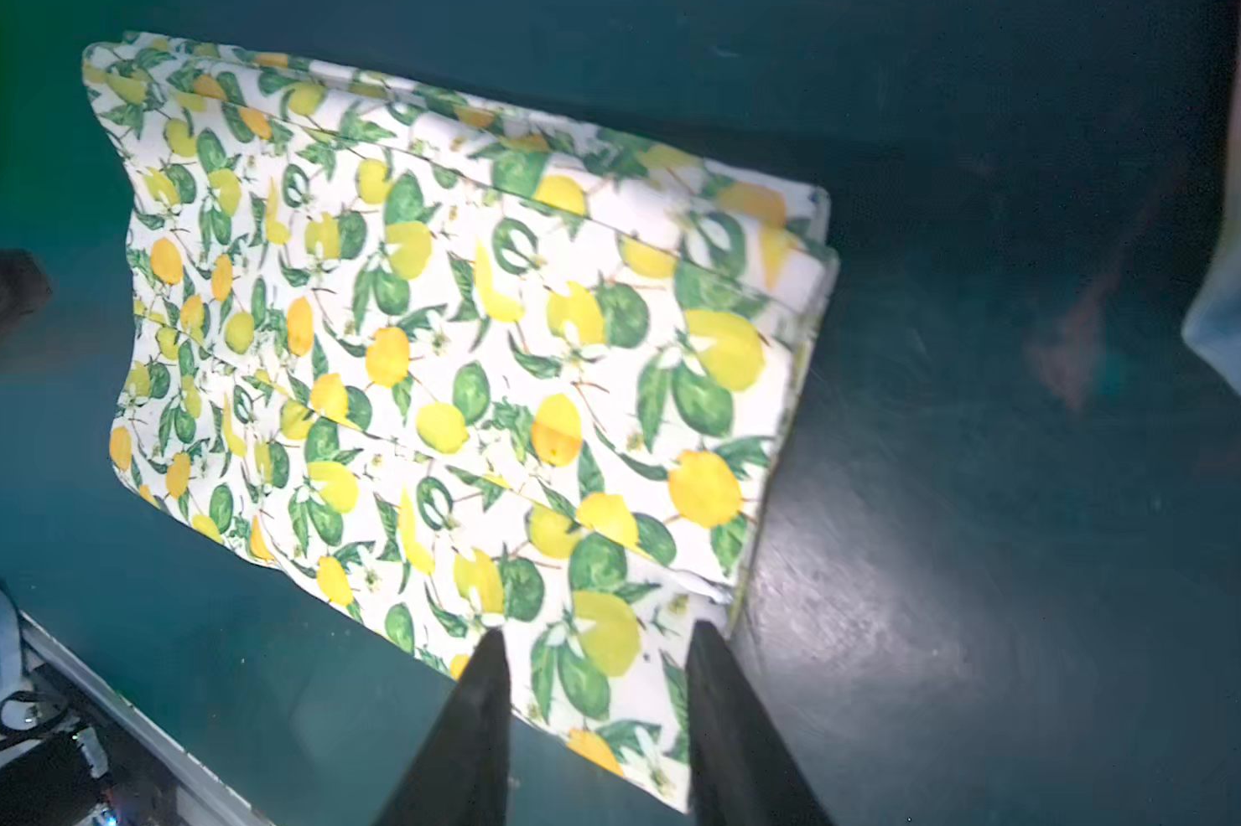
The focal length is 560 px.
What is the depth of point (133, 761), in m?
0.407
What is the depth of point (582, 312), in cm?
17.3
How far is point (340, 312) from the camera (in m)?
0.228
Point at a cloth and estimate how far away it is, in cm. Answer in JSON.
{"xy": [479, 317], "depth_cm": 19.4}
